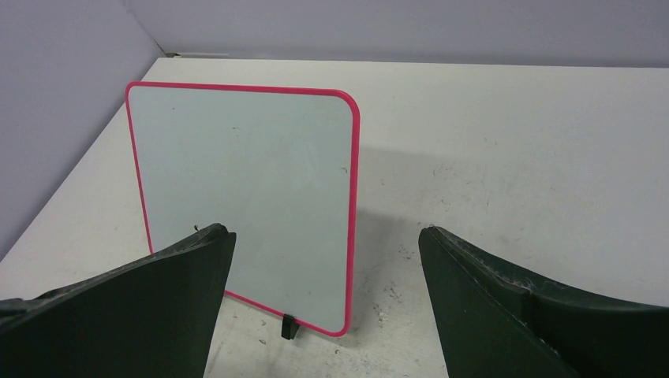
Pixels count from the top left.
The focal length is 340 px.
Tell me how far it is between the spot at 282,81 and the spot at 286,89. Measure in cm. Answer in a sentence. -> My estimate is 41.2cm.
How much farther away does the spot at 396,275 sit than the spot at 293,243 in cm? Answer in a sentence. -> It's 6.9cm farther away.
Give the depth of the spot at 555,98 relative to the camera. Measure in cm. Tell me briefly. -> 53.3cm from the camera.
